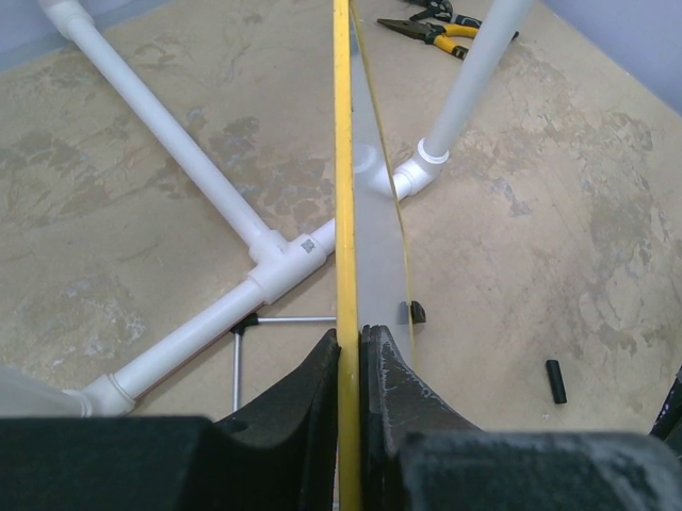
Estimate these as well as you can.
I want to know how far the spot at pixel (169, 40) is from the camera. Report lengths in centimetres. 52.0 cm
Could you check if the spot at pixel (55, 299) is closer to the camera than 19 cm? no
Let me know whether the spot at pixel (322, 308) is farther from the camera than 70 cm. no
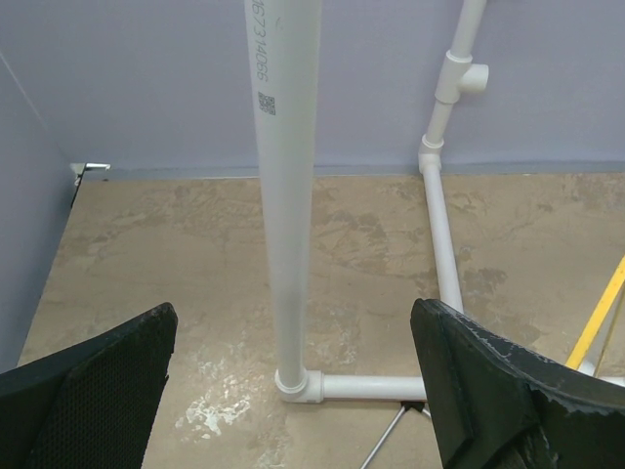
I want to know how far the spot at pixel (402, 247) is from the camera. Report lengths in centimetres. 57.5 cm
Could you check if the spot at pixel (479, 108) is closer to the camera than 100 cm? yes
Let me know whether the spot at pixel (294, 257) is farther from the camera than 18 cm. yes
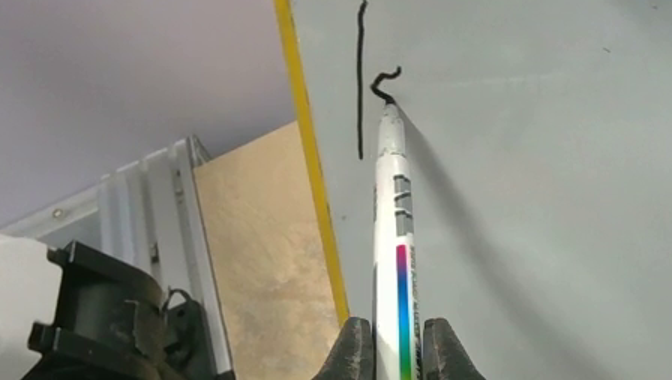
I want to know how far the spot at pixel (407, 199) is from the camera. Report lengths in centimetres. 17.6 cm
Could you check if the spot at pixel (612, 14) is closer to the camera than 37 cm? yes
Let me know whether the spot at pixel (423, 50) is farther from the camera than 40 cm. no
